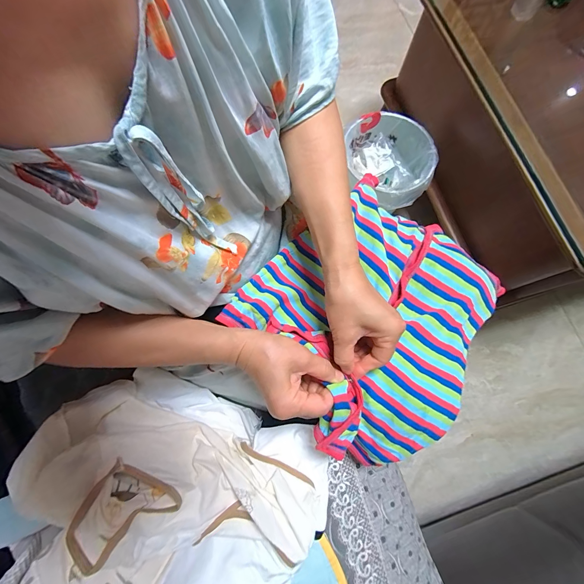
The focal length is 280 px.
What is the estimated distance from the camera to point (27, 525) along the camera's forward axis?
0.301m

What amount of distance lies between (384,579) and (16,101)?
0.574m

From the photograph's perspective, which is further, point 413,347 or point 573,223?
point 573,223

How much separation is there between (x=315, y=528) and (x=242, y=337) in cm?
24.9

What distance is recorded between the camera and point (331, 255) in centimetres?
30.1

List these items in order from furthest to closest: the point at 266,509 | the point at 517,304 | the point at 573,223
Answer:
the point at 517,304
the point at 573,223
the point at 266,509

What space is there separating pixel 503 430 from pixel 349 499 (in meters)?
0.653

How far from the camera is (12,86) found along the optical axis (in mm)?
131

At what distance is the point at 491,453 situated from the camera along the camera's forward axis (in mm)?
773

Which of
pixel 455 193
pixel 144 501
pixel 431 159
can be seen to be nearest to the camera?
pixel 144 501

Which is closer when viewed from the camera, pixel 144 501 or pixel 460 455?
pixel 144 501

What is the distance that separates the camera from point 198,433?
370 mm

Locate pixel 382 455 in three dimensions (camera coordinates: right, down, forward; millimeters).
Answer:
(113, 204, 354)

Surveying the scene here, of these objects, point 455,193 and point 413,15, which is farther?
point 413,15

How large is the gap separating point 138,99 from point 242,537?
17.96 inches

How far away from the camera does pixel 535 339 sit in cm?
82.2

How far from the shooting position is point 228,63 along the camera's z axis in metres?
0.197

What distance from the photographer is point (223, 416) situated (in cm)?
40.2

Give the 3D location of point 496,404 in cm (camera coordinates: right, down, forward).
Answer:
(58.0, 32.0, 80.3)

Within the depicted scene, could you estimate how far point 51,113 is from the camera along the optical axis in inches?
5.79

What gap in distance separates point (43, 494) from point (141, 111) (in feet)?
1.191

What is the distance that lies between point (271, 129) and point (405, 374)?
0.310 m

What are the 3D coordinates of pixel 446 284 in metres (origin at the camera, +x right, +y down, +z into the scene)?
(0.213, -0.011, 0.390)
